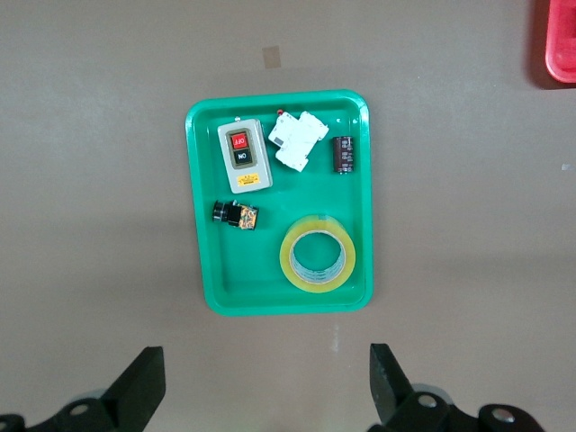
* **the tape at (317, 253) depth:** 557 mm
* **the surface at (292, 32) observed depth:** 495 mm
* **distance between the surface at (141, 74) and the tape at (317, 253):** 379 mm
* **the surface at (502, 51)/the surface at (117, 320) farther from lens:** The surface at (117, 320)
